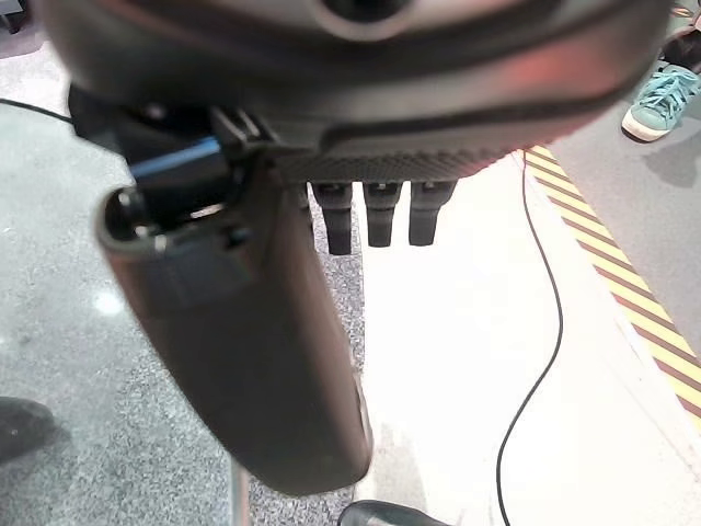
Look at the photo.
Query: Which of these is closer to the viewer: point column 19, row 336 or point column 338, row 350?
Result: Point column 338, row 350.
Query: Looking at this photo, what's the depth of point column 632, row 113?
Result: 0.850m.
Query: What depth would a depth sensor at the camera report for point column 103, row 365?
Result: 0.461m.
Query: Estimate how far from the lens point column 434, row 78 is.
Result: 0.044m.
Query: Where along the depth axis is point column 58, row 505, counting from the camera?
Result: 0.377m.
